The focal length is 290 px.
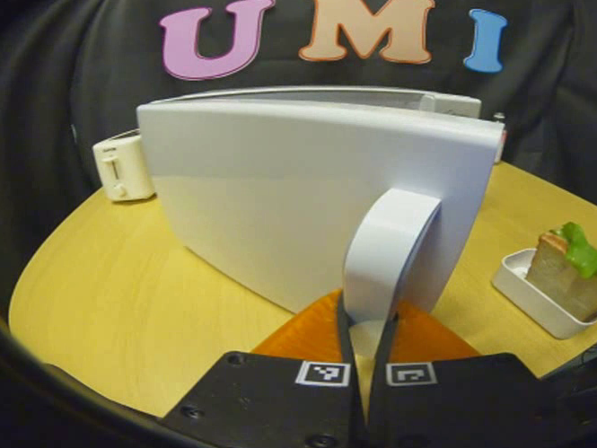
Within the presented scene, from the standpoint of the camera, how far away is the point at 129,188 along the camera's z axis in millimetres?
518

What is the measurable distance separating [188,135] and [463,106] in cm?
31.3

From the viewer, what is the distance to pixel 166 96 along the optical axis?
63.5cm

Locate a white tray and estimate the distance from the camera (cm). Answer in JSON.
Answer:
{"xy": [537, 298], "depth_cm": 21.5}

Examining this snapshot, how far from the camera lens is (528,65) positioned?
1.919 ft

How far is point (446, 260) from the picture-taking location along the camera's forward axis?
0.118 meters

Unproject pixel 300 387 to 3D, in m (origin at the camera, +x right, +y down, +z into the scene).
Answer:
(-0.003, 0.053, 0.070)

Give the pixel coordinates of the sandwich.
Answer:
[579,274]

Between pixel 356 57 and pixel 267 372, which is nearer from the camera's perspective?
pixel 267 372

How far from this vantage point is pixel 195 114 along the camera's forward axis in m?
0.174

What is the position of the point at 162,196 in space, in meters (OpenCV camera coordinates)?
(-0.158, -0.031, 0.302)

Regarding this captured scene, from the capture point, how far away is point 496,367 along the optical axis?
61mm

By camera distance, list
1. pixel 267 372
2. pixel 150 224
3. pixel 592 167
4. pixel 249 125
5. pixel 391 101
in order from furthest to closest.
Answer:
pixel 592 167
pixel 150 224
pixel 391 101
pixel 249 125
pixel 267 372

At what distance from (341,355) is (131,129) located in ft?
2.737

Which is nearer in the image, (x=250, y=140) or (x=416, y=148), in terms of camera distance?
(x=416, y=148)

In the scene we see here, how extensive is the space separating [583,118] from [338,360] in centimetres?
119.8

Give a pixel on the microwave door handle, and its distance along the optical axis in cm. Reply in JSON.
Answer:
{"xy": [388, 251], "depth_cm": 9.7}

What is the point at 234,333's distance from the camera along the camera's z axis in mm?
266

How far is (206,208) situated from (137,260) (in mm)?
225

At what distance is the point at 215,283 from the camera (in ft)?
1.101
